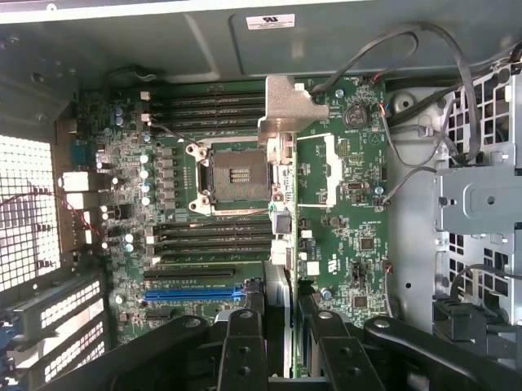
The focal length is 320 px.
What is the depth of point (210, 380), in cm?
9.9
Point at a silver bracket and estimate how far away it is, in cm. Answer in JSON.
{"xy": [290, 112], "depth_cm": 12.0}
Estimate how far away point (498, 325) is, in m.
0.24
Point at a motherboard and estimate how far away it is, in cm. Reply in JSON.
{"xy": [205, 212], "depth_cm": 31.7}
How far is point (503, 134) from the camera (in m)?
0.24
